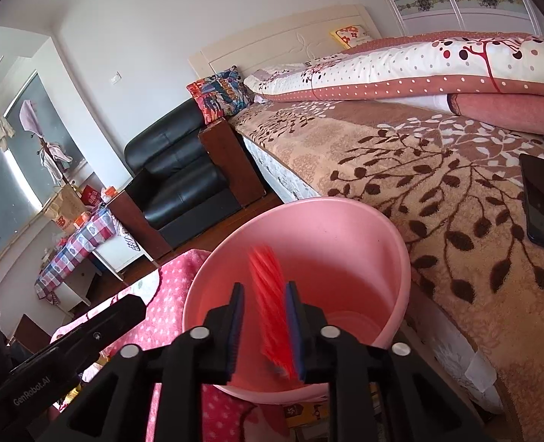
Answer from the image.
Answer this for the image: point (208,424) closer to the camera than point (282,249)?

Yes.

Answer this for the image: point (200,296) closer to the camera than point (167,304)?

Yes.

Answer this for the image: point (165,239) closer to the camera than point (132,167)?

Yes.

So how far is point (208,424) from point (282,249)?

roughly 9.0 in

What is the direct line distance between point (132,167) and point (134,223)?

They're about 24.3 in apart.

